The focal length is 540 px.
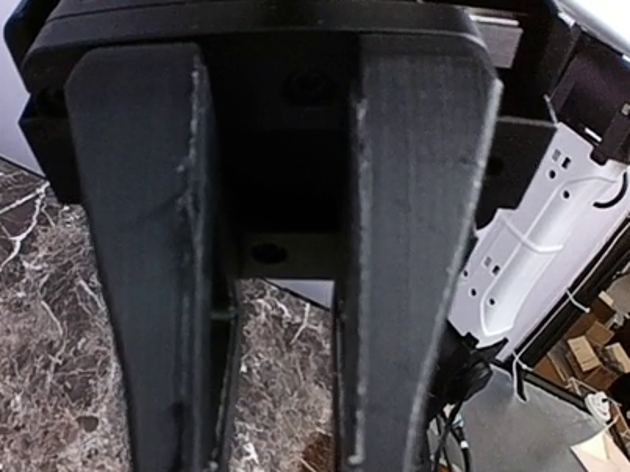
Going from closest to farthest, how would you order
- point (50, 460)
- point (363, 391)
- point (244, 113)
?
1. point (363, 391)
2. point (244, 113)
3. point (50, 460)

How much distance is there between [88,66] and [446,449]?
0.55m

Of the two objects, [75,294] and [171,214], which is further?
[75,294]

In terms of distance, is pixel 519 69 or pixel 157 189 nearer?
pixel 157 189

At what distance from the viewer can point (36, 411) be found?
33.3cm

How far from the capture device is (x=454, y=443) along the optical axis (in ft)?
1.78

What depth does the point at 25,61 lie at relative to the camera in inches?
2.79

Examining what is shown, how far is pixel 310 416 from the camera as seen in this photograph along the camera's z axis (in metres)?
0.48

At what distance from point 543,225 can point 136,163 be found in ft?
1.23

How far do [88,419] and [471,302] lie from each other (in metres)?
0.32

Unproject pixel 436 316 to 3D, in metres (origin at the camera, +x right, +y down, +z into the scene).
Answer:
(0.014, 0.009, 0.061)

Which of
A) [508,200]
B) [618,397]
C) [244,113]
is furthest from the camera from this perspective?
[618,397]

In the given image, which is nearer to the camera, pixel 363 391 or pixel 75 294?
pixel 363 391

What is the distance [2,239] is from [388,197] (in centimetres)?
49.9

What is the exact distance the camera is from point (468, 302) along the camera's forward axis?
441 millimetres

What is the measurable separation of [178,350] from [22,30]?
0.06 m

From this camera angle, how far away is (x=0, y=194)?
1.668 ft

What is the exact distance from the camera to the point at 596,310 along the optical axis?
3368 mm

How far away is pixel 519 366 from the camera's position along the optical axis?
0.76 meters

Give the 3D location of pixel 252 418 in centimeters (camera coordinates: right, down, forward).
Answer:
(-5.3, 15.7, 44.2)

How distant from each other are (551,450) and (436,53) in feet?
2.39

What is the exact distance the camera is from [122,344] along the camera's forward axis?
0.06 meters

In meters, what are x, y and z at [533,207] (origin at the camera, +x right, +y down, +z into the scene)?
(0.167, -0.024, 0.388)
